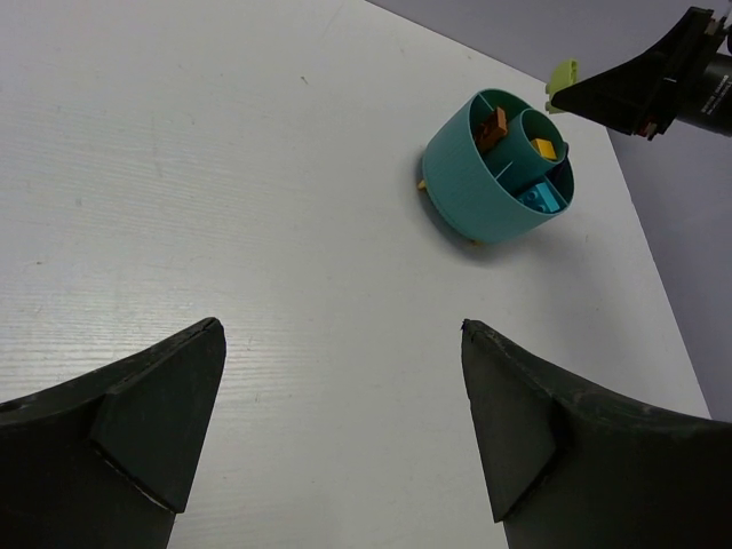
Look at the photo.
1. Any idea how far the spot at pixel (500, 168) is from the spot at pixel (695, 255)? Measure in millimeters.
484 millimetres
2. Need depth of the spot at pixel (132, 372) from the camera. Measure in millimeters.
96 millimetres
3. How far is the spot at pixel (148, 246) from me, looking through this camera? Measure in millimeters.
333 millimetres
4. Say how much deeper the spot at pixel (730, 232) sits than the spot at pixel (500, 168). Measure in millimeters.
229 millimetres
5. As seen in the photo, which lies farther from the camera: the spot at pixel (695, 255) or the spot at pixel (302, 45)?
the spot at pixel (695, 255)
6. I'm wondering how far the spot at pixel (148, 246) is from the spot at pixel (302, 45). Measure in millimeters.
296 millimetres
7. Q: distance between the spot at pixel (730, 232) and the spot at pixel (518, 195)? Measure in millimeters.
443 millimetres
